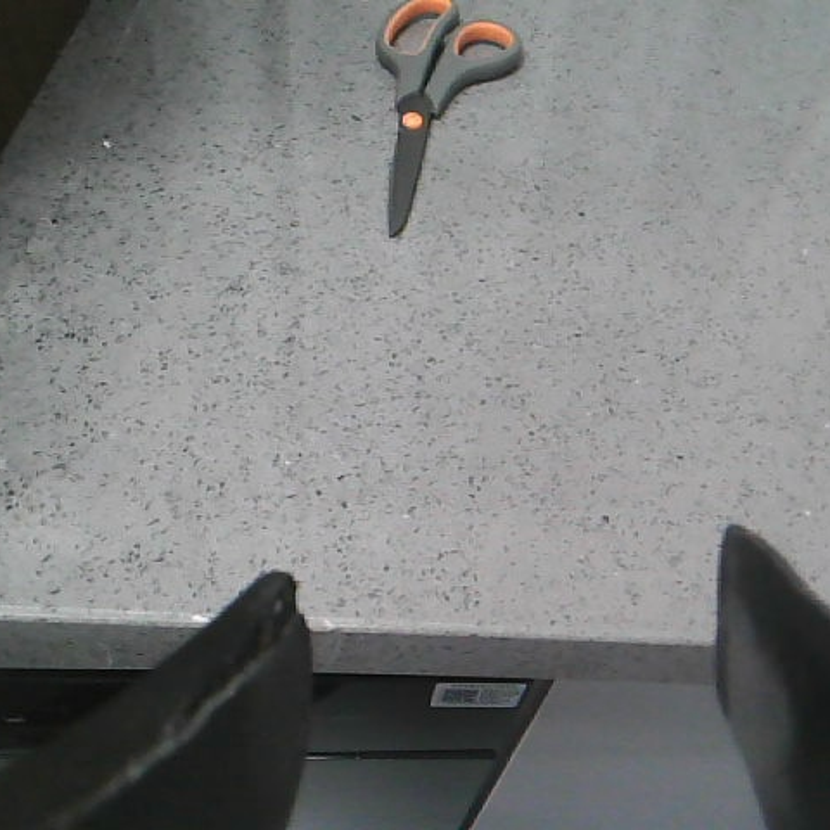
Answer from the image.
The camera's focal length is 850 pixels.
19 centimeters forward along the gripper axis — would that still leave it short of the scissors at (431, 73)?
yes
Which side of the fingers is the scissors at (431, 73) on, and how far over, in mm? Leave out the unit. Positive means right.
-44
